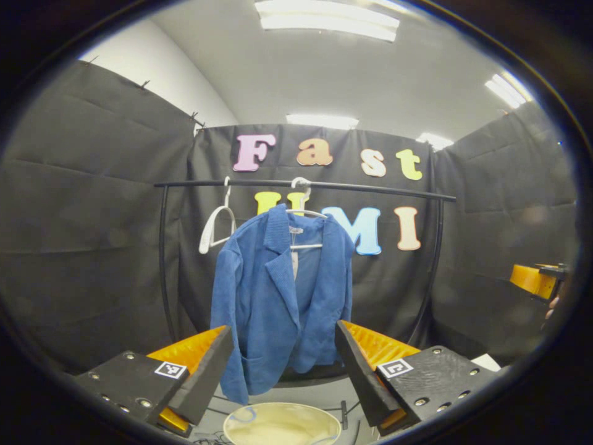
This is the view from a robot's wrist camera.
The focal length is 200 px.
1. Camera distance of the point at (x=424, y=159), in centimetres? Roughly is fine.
125 centimetres
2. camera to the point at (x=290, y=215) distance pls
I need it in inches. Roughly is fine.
21 inches
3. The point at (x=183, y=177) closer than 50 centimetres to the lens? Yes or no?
No
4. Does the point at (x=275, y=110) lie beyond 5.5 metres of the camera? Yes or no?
No
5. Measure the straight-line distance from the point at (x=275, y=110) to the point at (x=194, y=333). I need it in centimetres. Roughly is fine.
391 centimetres
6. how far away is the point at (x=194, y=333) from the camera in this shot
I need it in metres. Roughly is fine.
1.02 metres
